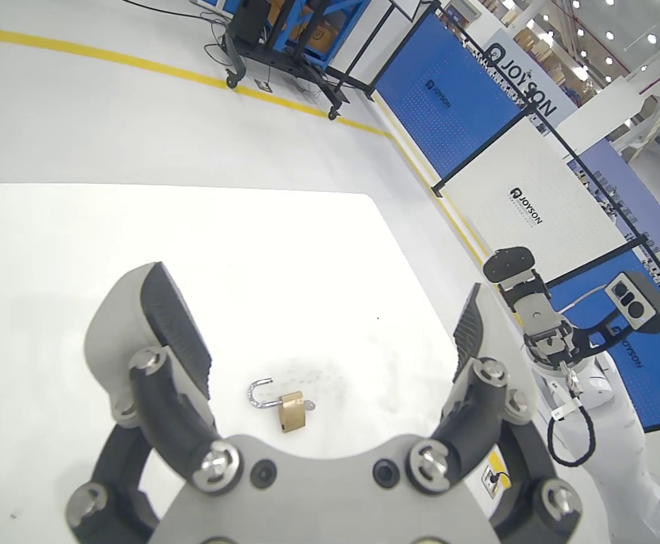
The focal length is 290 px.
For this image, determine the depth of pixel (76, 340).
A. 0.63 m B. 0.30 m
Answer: B
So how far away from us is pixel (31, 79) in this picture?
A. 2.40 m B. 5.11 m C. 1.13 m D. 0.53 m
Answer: C
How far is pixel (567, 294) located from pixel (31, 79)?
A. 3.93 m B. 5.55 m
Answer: A
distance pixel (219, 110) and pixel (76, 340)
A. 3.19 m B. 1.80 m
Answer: B
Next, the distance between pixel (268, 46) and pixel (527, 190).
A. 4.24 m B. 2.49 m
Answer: B
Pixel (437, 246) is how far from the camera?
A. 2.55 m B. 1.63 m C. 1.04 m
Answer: A
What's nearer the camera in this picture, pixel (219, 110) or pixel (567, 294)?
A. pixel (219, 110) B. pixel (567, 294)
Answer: A
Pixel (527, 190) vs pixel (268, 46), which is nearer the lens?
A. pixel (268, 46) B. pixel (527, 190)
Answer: A
